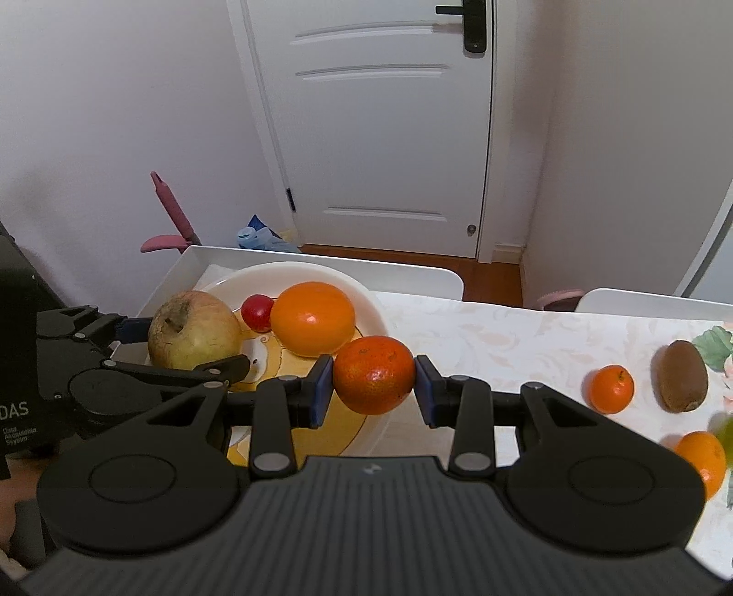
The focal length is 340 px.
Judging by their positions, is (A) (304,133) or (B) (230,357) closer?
(B) (230,357)

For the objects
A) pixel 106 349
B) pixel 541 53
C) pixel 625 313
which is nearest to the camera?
pixel 106 349

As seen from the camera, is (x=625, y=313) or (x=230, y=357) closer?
(x=230, y=357)

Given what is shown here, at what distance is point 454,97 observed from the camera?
0.900m

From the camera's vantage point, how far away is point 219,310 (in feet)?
0.705

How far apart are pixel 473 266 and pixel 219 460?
1363 millimetres

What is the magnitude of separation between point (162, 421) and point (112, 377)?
92mm

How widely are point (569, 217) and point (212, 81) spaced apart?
108.4cm

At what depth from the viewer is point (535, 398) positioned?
0.082 meters

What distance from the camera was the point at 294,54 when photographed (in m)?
0.892

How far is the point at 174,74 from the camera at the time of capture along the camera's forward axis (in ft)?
2.215

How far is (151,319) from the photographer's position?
0.219 meters

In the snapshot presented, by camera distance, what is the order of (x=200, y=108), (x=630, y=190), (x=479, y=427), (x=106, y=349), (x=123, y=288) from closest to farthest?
(x=479, y=427)
(x=106, y=349)
(x=630, y=190)
(x=123, y=288)
(x=200, y=108)

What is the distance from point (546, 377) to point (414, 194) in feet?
3.460

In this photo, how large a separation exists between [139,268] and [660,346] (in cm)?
97.5

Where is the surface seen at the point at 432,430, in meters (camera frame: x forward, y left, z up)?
(0.211, -0.041, -0.098)

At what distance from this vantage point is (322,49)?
2.845ft

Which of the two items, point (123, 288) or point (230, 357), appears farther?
point (123, 288)

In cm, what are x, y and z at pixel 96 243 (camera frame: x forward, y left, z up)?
(56.8, 60.3, 9.0)

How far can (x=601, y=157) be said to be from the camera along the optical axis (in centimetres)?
52.7

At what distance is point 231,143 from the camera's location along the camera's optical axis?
3.275ft

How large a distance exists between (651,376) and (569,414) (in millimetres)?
231

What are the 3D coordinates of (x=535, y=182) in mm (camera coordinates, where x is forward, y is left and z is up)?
(1042, -565, 349)
